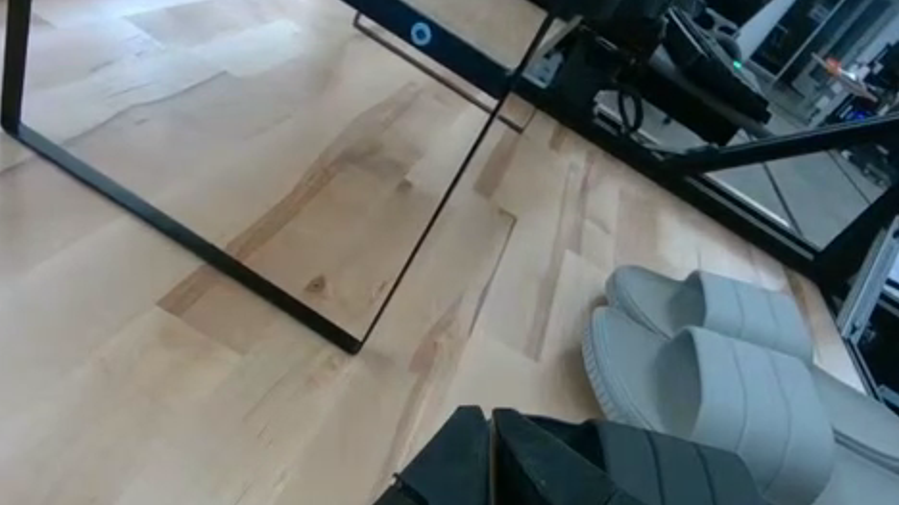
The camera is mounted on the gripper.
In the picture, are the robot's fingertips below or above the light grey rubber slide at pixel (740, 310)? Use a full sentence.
The robot's fingertips appear below the light grey rubber slide at pixel (740, 310) in the picture.
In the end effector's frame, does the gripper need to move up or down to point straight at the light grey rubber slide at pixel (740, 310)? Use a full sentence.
In gripper coordinates, pointing straight at the light grey rubber slide at pixel (740, 310) requires the gripper to move down.
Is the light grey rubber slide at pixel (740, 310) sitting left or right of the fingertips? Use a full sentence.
Compared with the jaws, the light grey rubber slide at pixel (740, 310) is off to the right.
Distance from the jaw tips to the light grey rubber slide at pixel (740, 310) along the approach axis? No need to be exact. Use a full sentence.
The light grey rubber slide at pixel (740, 310) lies ahead of the gripper tips, along the gripper axis, by 30cm.
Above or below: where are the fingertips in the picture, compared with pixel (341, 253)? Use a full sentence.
In the picture, the fingertips are below pixel (341, 253).
